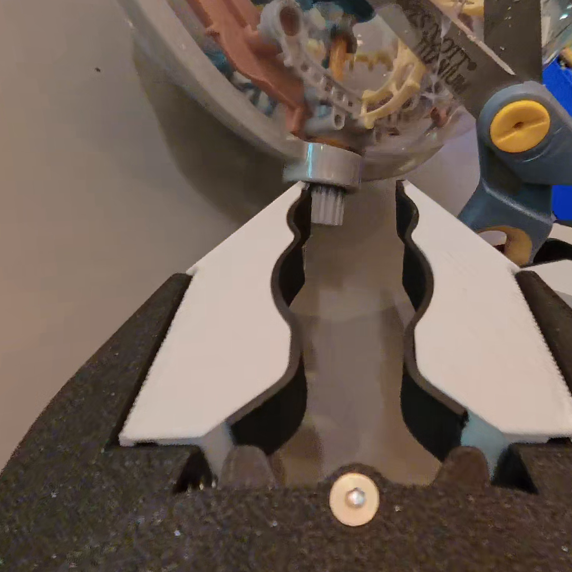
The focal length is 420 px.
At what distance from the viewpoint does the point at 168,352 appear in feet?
0.270

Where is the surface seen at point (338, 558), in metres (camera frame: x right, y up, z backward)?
(0.006, -0.029, -0.051)

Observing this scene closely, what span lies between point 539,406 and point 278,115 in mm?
107

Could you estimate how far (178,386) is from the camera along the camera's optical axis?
0.250 ft

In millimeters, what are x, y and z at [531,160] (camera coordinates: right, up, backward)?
(73, 38, -113)

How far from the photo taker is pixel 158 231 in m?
0.160

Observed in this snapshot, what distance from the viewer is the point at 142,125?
0.576 ft

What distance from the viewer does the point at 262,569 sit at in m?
0.052

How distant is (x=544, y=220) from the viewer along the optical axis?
5.22 inches

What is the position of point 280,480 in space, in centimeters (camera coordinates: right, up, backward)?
(0.0, -6.0, -14.7)

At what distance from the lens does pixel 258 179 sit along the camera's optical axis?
20.1 centimetres

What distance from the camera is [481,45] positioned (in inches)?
3.75

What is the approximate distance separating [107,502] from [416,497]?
0.040 m

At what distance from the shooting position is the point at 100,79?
0.173 meters
